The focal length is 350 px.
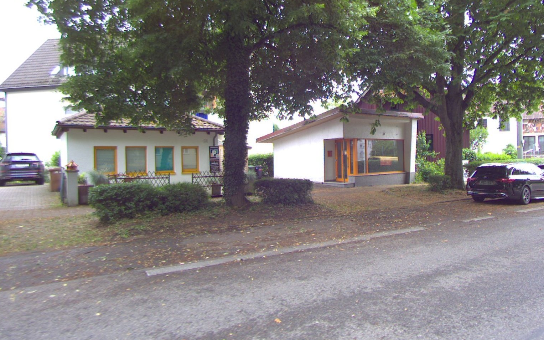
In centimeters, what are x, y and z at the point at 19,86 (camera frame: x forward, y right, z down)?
(2667, -1830, -590)

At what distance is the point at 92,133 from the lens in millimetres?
14220

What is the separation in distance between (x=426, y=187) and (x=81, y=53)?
12.8 m

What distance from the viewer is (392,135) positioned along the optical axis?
66.7ft

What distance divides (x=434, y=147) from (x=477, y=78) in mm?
11768

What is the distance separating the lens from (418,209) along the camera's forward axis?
9.96 metres

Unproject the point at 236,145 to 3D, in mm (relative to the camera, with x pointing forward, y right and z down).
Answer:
(9208, -913, -626)

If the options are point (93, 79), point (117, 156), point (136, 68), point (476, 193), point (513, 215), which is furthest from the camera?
point (117, 156)

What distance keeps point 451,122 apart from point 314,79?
925 cm

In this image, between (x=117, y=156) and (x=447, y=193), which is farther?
(x=117, y=156)

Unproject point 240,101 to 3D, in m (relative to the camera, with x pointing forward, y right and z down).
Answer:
(9.01, -0.80, -1.69)

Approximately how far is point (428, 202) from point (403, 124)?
10.5 m

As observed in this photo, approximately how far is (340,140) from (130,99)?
12.5m

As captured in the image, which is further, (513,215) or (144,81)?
(144,81)

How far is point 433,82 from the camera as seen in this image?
1216 centimetres

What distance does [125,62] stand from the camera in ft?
31.1

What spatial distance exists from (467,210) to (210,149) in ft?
36.6

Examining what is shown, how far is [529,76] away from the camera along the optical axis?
12.7 metres

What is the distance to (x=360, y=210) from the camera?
9.88 metres

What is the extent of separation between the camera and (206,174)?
14130mm

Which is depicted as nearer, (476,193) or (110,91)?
(110,91)

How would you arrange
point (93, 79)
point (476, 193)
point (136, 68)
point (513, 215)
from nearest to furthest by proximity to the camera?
point (93, 79)
point (513, 215)
point (136, 68)
point (476, 193)

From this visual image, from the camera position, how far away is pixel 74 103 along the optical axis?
783cm
